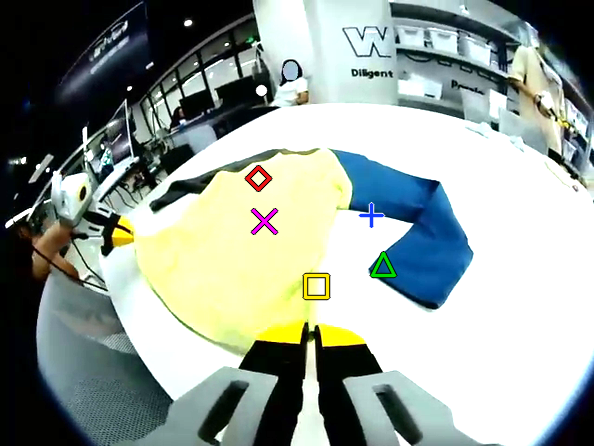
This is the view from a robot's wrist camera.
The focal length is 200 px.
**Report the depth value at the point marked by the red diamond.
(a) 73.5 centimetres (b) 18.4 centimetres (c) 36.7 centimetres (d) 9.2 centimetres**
(c)

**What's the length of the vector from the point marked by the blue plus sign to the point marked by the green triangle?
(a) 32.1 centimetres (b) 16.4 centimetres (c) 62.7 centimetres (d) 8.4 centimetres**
(d)

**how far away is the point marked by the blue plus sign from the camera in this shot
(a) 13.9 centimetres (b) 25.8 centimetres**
(b)

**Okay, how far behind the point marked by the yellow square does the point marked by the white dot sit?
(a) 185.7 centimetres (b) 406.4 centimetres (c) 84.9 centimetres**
(a)

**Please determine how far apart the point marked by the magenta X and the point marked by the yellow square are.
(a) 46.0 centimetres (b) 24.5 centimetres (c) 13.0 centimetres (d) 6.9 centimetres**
(c)

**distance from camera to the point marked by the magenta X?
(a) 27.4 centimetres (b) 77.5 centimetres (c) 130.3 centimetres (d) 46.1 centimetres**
(a)

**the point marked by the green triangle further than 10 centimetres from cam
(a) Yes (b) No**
(a)

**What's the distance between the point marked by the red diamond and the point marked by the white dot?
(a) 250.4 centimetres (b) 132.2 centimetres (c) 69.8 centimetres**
(a)

